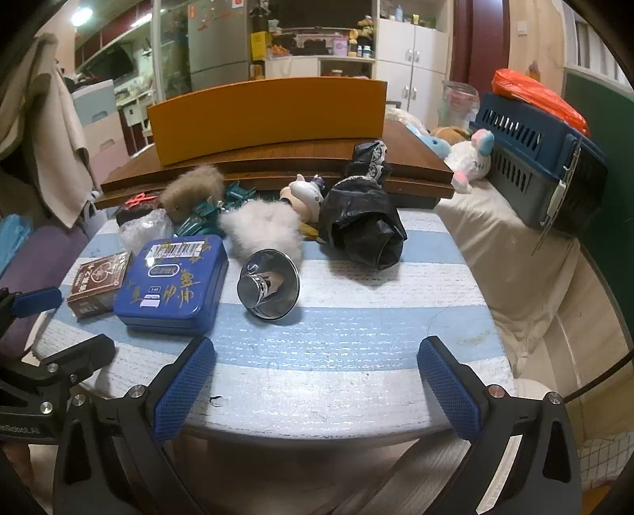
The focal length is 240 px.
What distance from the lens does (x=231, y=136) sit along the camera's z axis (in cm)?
19.8

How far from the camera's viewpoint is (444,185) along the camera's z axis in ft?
0.625

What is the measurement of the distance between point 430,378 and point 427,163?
0.608 feet

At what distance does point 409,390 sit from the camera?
0.323 feet

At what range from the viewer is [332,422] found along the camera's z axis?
0.293 feet

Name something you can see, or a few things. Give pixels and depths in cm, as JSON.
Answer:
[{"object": "shiny metal funnel", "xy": [269, 285], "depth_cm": 11.8}, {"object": "crumpled black plastic bag", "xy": [364, 226], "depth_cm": 12.9}]

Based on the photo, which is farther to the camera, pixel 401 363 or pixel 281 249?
pixel 281 249

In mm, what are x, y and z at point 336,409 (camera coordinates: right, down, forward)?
(8, 60, 94)

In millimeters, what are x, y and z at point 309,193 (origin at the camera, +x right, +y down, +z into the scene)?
(-5, -52, 161)

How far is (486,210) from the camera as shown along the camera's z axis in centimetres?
45.5

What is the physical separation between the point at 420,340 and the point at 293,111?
21.0 centimetres

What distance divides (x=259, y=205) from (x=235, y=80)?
6.629 feet

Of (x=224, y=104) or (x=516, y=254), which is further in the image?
(x=516, y=254)

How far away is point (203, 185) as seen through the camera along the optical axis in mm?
163

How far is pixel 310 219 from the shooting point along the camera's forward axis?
0.170 meters

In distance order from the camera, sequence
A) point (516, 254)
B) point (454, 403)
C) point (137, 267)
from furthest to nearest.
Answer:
point (516, 254) → point (137, 267) → point (454, 403)

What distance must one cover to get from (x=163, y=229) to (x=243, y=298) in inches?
3.67

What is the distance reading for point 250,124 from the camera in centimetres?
19.3
